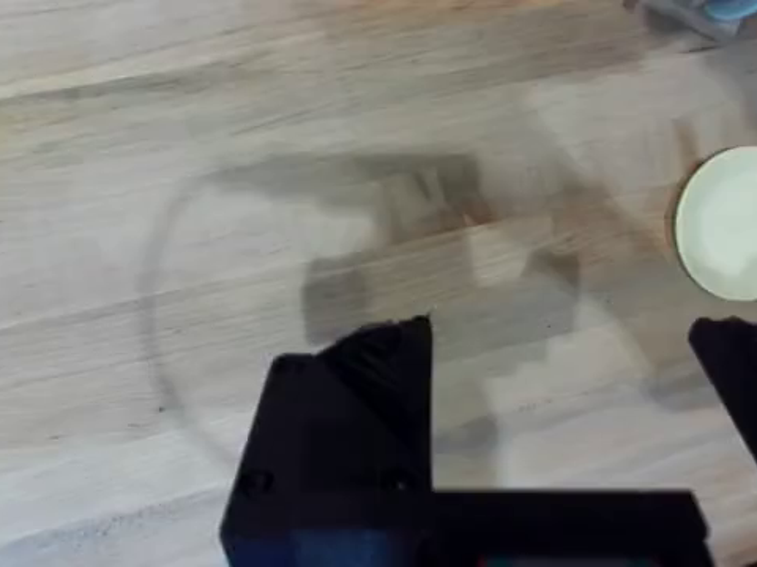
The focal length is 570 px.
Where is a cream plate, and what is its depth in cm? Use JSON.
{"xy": [746, 218], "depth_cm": 43.0}
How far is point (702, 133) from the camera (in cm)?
42.3
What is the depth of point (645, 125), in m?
0.42
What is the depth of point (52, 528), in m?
0.38
